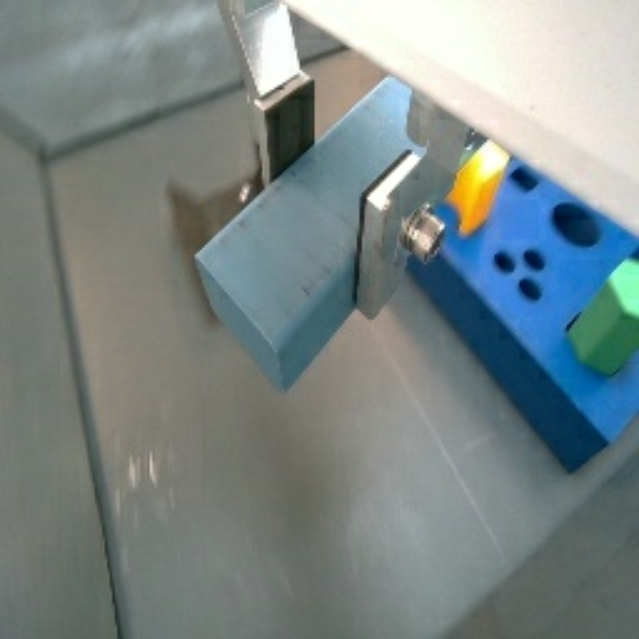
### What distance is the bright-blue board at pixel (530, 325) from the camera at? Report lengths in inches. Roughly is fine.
12 in

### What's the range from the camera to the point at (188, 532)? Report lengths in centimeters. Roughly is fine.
28 cm

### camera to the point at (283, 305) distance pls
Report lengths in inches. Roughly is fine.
5 in

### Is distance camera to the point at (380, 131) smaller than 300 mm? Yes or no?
Yes

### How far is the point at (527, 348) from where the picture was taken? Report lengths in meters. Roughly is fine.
0.29 m

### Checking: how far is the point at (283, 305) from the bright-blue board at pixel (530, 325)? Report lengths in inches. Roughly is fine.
10 in

